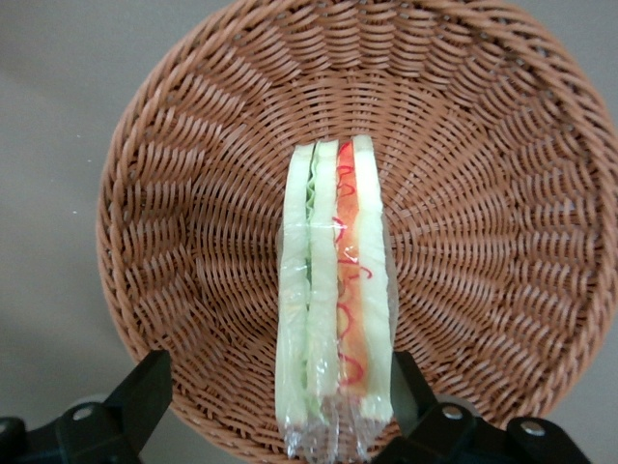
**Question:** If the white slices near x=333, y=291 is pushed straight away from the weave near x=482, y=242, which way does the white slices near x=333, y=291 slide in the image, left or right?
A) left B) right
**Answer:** A

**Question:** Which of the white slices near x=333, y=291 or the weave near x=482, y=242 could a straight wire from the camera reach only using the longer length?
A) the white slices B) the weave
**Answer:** B

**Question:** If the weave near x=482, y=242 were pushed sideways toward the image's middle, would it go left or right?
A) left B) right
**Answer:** A

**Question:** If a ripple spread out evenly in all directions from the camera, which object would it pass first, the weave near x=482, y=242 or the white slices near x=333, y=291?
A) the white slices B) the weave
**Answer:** A

